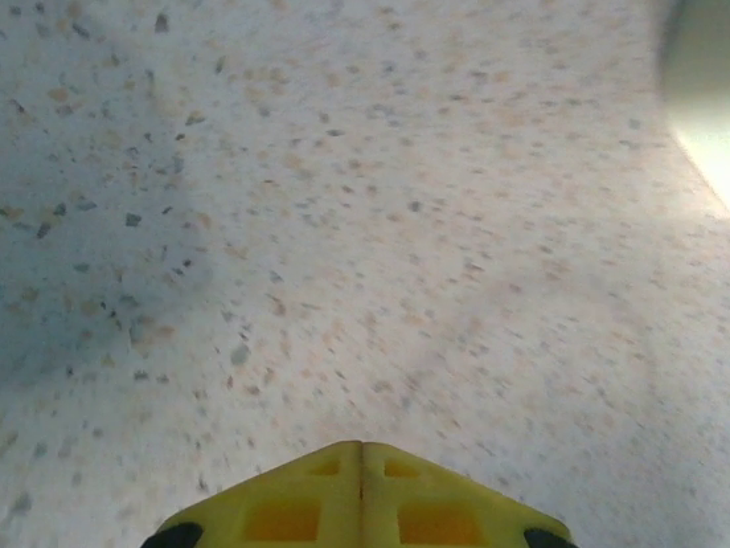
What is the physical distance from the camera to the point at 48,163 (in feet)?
0.32

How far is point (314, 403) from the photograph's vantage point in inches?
5.31

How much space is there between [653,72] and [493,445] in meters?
0.15

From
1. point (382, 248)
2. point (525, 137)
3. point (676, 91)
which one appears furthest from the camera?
point (676, 91)

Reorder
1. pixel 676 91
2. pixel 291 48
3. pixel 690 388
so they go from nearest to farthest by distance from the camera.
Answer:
pixel 291 48, pixel 676 91, pixel 690 388

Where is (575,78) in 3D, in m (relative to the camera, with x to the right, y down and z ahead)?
(0.072, -0.066, 0.177)

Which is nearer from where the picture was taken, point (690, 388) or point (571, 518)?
point (571, 518)

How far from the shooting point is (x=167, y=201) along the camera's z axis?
0.11 m

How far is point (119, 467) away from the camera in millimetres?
110

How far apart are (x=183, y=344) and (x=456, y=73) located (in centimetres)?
10.5

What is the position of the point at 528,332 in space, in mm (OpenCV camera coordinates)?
(57, 20, 179)

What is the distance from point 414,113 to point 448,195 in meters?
0.03

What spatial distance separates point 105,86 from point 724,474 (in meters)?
0.34

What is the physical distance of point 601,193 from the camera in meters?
0.19

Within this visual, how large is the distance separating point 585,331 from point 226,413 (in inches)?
5.49

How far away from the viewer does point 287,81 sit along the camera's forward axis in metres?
0.12

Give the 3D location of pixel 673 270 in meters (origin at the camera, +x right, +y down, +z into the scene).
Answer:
(0.136, -0.001, 0.228)

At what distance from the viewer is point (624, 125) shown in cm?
19.5

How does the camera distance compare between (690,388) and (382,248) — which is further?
(690,388)

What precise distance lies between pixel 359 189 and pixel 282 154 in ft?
0.08

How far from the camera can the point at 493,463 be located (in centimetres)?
17.7

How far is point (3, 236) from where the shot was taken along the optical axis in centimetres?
9.4

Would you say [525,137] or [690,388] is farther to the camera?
[690,388]
